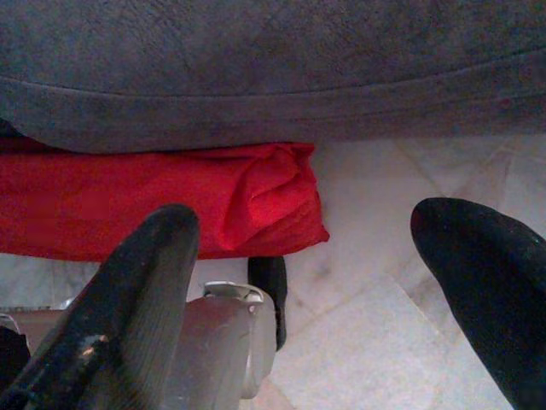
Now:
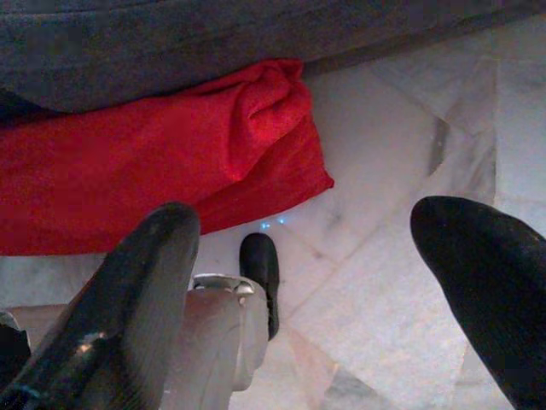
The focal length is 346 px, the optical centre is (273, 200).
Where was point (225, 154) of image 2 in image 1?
[221, 224]
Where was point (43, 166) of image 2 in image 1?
[45, 193]
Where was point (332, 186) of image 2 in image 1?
[326, 240]
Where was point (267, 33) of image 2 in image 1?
[282, 129]
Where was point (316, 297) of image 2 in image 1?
[289, 343]
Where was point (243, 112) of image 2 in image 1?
[247, 189]
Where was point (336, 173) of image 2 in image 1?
[332, 229]
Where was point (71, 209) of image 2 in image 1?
[66, 232]
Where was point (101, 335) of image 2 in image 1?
on the gripper
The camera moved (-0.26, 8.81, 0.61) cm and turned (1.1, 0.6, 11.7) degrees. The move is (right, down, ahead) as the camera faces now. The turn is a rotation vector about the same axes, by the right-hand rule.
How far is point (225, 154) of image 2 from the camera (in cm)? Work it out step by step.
Same point in image 1: (221, 224)
Lens distortion: small
Without the rotation = (221, 224) rotated by (-1.1, -0.6, -11.7) degrees = (224, 241)
Parallax in y = 241 - 154 = 87 px
Pixels from centre = 241 - 200 = 41 px
Depth = (focal length × move down - pixels from centre × move ahead) / parallax = (346 × 8.81 - 41 × 0.61) / 87 = (3048.26 - 25.01) / 87 = 3023.25 / 87 = 34.8 cm
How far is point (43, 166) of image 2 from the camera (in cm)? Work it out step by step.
Same point in image 1: (45, 193)
Lens distortion: small
Without the rotation = (45, 193) rotated by (-1.1, -0.6, -11.7) degrees = (44, 247)
Parallax in y = 247 - 166 = 81 px
Pixels from centre = 247 - 200 = 47 px
Depth = (focal length × move down - pixels from centre × move ahead) / parallax = (346 × 8.81 - 47 × 0.61) / 81 = (3048.26 - 28.67) / 81 = 3019.59 / 81 = 37.3 cm
